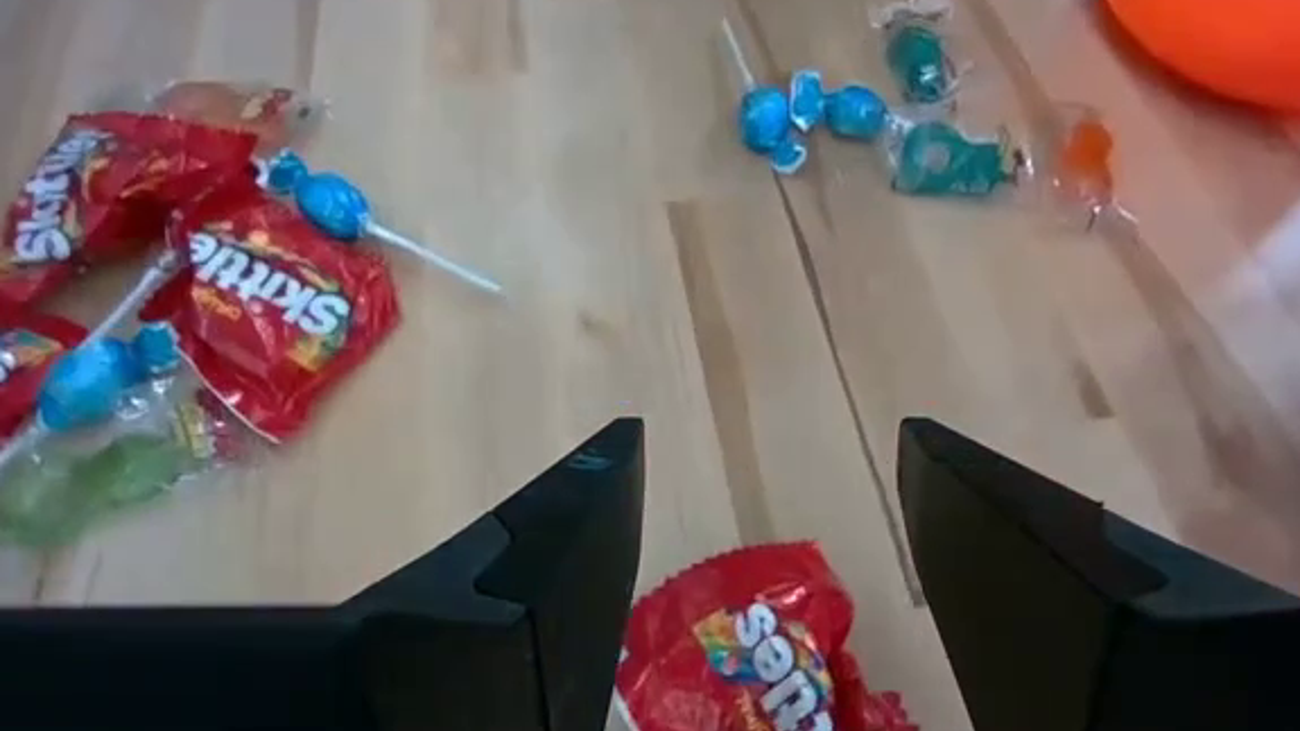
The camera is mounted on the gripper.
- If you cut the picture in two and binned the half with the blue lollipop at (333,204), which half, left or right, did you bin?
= left
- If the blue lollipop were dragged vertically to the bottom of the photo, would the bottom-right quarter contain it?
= no
